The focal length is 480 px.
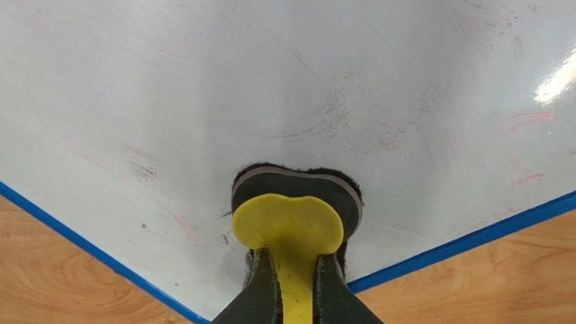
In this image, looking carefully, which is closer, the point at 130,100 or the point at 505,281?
the point at 130,100

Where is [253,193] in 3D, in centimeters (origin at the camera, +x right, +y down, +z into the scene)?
(-0.9, 0.9, 13.5)

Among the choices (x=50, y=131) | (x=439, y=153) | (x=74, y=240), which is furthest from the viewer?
(x=74, y=240)

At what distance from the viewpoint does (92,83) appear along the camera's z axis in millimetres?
138

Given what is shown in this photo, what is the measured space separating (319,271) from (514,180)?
58mm

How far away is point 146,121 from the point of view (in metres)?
0.14

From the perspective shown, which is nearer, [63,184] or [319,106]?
[319,106]

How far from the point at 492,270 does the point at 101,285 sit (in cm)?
20.3

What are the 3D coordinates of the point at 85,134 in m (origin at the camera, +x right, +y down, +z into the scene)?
(-0.062, -0.008, 0.151)

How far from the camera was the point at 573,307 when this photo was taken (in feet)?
0.93

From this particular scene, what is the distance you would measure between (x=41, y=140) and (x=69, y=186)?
0.062 ft

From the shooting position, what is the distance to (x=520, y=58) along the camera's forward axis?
0.356 feet

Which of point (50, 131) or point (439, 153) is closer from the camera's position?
point (439, 153)

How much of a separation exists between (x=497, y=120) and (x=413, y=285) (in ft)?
0.50

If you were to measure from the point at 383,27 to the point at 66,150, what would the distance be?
10.6cm

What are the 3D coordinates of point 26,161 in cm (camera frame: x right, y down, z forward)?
(-8.7, 0.0, 16.2)

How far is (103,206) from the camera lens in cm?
16.9

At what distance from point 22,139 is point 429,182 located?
12.7cm

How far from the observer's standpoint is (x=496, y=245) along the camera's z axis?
0.852 feet

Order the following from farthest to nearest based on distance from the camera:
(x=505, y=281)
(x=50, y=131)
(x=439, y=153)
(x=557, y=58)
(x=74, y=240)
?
(x=505, y=281), (x=74, y=240), (x=50, y=131), (x=439, y=153), (x=557, y=58)

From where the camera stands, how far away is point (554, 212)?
0.13m

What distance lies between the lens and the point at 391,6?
4.34 inches

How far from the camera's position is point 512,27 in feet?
0.35
